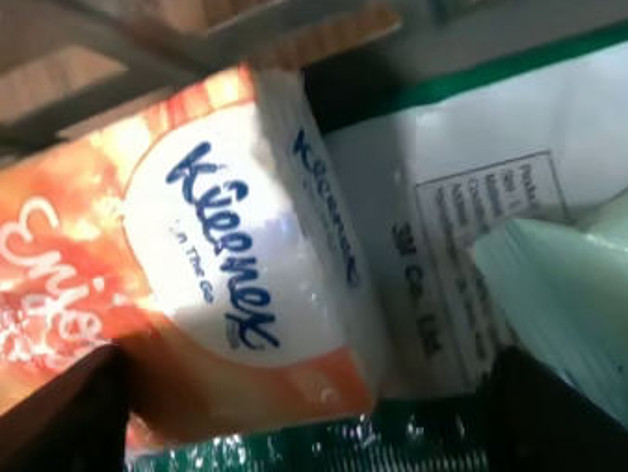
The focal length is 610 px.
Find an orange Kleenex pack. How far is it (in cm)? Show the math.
Location: (158, 242)
Edges: (88, 136), (197, 439)
Size in the image = √((197 - 88)² + (439 - 136)²) = 322 px
Physical size ≈ 4.7 cm
Depth = focal length × physical size / size in the image = 610 × 4.7 / 322 = 8.9 cm
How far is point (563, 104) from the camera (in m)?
0.094
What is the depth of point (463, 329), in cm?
9.9
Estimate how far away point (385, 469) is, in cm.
10.2
